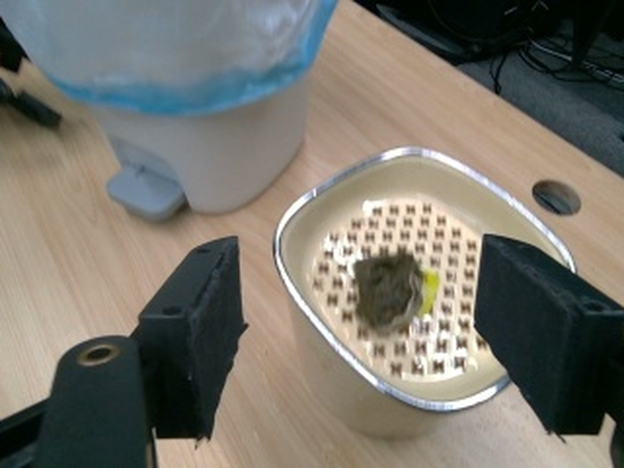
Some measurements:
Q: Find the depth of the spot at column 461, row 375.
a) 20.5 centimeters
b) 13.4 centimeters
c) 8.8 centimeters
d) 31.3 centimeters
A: a)
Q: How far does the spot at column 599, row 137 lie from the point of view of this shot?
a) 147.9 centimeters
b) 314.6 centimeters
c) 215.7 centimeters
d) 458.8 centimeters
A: a)
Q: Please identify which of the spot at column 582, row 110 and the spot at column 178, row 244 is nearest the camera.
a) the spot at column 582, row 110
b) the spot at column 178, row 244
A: b)
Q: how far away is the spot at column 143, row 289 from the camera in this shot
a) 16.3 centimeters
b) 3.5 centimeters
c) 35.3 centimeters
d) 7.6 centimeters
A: c)
